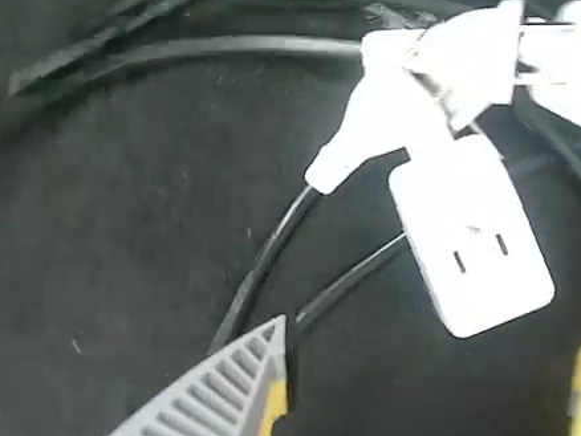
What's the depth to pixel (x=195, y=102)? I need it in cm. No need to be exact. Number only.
18
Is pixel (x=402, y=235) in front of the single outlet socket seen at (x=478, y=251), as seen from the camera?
no
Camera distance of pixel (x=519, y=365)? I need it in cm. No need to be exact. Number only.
19
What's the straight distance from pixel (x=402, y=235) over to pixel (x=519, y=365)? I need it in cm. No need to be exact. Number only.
6
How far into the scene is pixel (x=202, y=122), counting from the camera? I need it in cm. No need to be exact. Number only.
18
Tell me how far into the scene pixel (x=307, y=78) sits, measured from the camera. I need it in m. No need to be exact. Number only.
0.18
